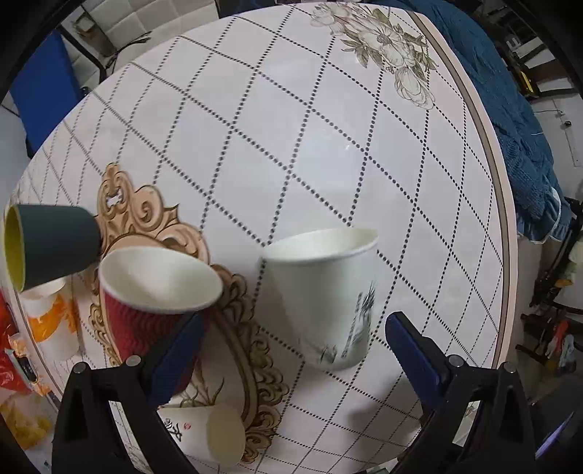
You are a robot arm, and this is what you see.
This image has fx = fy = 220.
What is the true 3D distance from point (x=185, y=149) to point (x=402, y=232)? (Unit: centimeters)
~21.1 cm
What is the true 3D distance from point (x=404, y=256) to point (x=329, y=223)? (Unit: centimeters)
~7.9 cm
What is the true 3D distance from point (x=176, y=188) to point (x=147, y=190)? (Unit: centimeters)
~3.3 cm
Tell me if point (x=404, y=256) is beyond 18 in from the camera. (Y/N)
N.
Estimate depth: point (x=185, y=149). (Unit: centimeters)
Somewhere near 17.0 cm.
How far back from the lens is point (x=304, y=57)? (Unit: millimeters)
164 mm.
